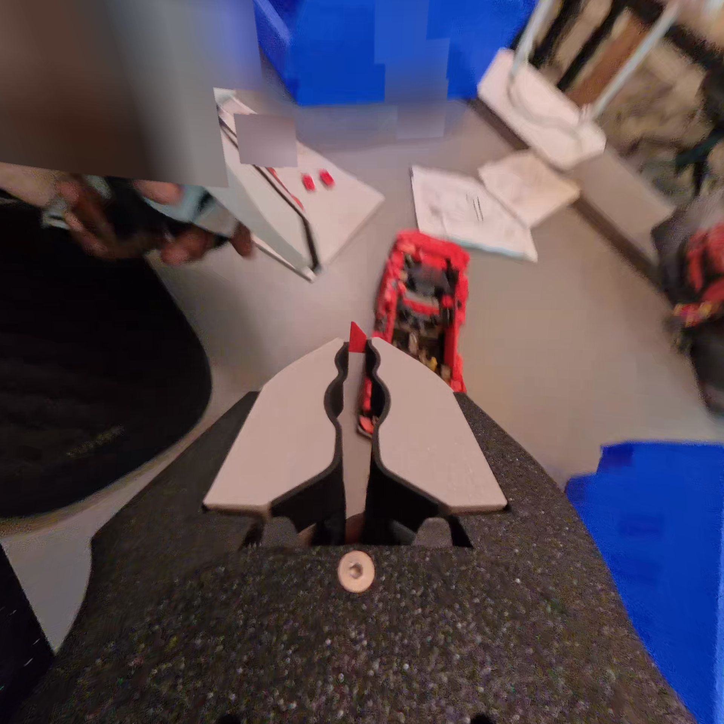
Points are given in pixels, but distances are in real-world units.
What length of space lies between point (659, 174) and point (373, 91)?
9.115 ft

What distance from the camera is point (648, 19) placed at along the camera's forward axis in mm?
1060

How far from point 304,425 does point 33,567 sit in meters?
0.172

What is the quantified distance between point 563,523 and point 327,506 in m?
0.051

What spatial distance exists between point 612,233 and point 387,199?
0.300 meters

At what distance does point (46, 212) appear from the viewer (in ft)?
0.490

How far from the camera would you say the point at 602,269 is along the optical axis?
0.345 m

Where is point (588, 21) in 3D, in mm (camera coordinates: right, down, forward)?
(1907, -2864, 2553)

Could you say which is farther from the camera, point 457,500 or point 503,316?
point 503,316

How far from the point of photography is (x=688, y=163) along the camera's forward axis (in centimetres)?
188.4

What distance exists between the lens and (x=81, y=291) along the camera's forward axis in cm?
17.7

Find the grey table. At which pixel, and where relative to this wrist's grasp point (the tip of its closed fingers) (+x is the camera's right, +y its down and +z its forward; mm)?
(529, 352), offset (151, 1, 127)

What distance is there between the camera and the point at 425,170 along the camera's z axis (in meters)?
0.329

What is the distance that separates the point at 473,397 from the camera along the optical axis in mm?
239

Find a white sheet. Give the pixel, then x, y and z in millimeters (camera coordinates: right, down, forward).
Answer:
[344, 211], at (-16, -137, 278)

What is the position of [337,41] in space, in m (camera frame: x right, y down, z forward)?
(-0.022, -0.292, 0.277)

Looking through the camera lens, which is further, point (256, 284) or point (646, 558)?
point (256, 284)

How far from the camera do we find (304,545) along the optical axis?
17.3 cm

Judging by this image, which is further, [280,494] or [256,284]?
[256,284]
